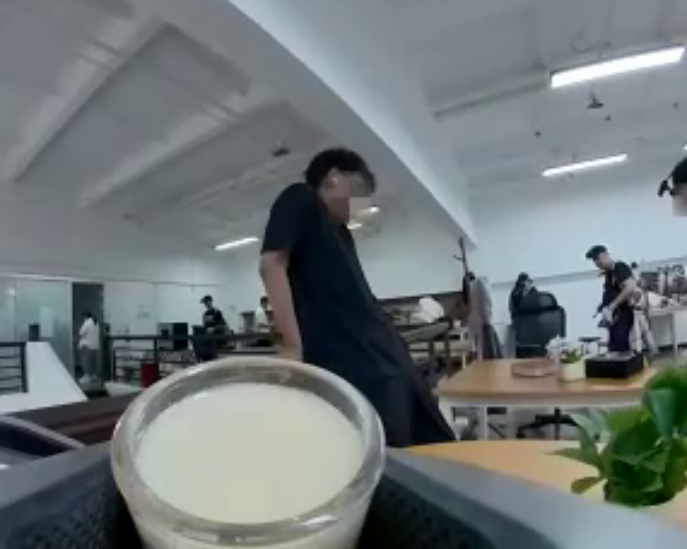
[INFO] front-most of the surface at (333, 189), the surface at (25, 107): the surface at (333, 189)
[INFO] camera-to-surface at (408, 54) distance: 3.37 metres
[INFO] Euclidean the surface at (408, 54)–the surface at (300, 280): 3.21 metres
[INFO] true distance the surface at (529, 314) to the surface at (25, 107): 5.69 metres
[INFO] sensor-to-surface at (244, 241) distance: 6.49 metres
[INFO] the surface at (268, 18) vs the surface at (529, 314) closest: the surface at (268, 18)
